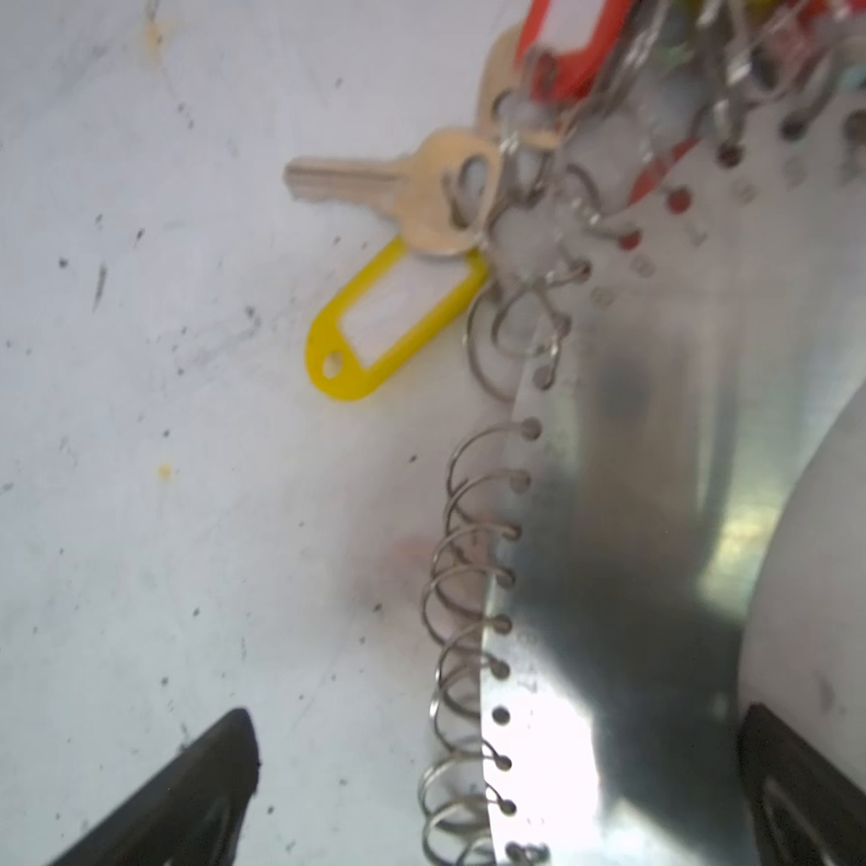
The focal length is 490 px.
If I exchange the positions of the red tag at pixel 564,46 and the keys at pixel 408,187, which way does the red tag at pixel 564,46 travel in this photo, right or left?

left

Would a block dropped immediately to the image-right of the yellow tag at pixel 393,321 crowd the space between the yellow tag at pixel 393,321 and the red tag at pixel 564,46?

yes

